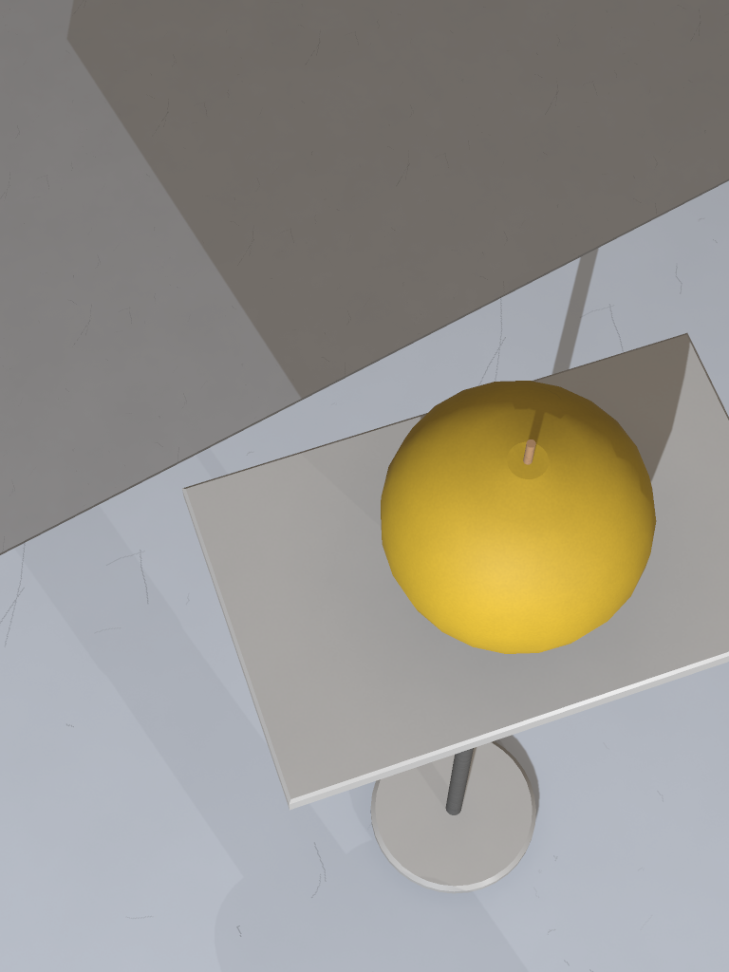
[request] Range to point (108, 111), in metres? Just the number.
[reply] 1.881
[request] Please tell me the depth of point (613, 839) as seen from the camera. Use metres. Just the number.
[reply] 0.820
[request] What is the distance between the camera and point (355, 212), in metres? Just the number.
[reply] 1.829
